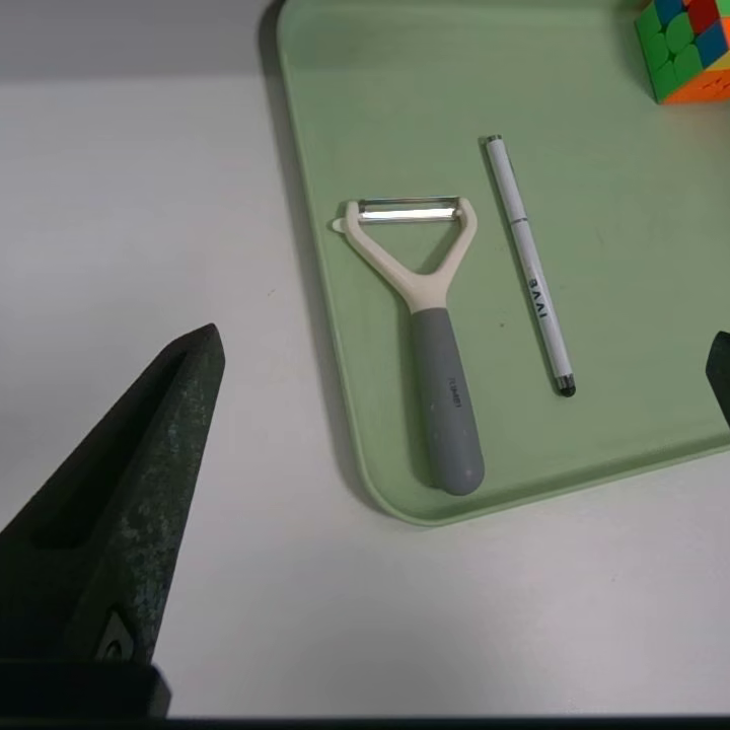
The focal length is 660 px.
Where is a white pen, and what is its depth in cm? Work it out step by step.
Position in the image: (541, 305)
Opposite edges: (492, 136), (570, 397)
Size in pixels = √((570 - 492)² + (397 - 136)²) = 272 px
Actual size ≈ 14.0 cm
Depth = focal length · actual size / size in pixels = 660 · 14.0 / 272 = 34.0 cm
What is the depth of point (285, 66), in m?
0.308
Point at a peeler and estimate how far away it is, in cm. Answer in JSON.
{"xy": [425, 287], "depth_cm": 30.5}
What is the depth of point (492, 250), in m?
0.334
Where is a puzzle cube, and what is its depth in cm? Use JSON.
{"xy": [713, 42], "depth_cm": 34.1}
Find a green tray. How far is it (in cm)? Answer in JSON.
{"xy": [713, 206], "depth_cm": 38.4}
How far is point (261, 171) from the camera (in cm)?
30.7
